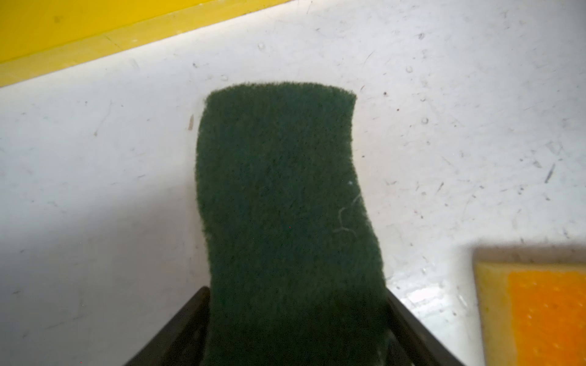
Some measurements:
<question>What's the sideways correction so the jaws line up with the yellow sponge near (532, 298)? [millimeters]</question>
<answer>94 mm right.</answer>
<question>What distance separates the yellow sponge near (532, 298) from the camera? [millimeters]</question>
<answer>80 mm.</answer>
